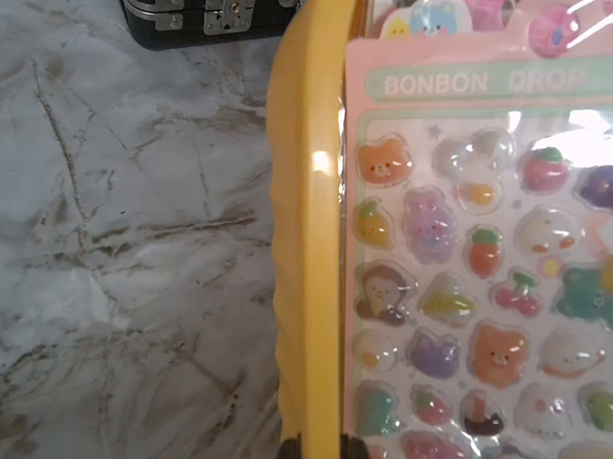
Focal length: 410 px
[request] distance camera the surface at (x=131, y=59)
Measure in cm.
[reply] 23.4 cm
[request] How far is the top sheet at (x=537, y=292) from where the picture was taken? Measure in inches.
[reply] 4.0 in
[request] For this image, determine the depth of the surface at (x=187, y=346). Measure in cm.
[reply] 18.5 cm
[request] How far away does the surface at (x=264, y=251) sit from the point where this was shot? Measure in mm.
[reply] 211 mm
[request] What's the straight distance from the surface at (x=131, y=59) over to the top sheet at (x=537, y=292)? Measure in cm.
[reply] 22.9 cm
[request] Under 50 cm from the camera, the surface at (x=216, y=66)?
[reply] Yes
